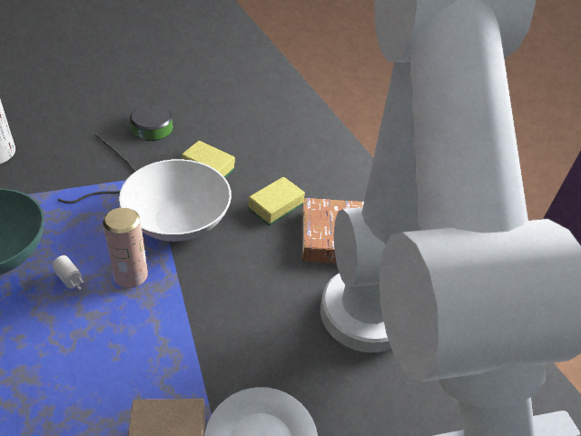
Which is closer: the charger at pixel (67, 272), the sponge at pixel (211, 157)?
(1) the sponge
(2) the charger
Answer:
2
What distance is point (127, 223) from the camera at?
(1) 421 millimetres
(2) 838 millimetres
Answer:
2
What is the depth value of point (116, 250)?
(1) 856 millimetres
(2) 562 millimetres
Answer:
1
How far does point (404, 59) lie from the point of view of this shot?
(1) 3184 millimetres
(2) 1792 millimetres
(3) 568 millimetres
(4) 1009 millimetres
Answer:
3
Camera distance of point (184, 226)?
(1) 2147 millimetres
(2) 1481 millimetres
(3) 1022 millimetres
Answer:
3
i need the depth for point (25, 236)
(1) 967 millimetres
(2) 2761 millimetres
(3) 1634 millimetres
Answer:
1
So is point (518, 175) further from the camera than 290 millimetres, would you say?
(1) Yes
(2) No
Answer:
1
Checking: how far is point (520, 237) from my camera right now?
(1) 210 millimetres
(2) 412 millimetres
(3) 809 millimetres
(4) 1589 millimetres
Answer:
2
